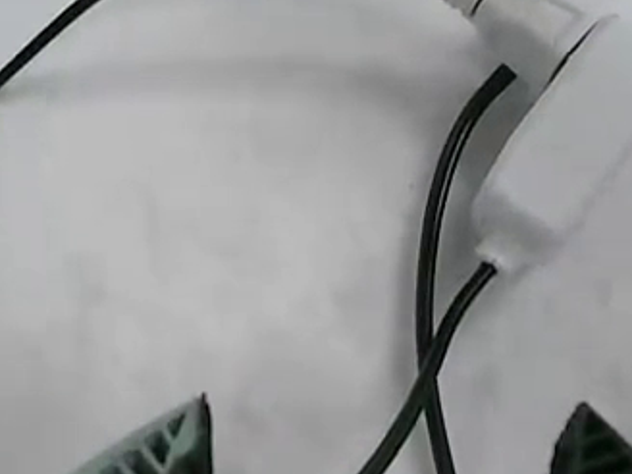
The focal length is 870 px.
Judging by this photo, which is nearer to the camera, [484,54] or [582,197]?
[582,197]

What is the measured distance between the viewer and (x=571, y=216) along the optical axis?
15.7cm

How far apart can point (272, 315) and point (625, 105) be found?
0.076 m

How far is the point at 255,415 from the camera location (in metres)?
0.170

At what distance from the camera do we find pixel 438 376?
0.554 ft

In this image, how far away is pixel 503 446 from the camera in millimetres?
164

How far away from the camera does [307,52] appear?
195mm

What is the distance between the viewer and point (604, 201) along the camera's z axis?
17.7 centimetres

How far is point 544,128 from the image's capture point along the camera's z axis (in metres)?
0.161

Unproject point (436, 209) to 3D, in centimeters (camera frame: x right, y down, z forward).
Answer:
(2.4, -0.6, 17.7)

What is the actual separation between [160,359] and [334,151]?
5.7 centimetres

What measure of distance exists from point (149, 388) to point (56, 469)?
0.024 meters

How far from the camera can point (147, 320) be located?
0.178 m

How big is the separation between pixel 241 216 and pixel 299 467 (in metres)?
0.053

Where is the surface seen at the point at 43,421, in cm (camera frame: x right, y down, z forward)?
(-5.5, 3.7, 17.2)
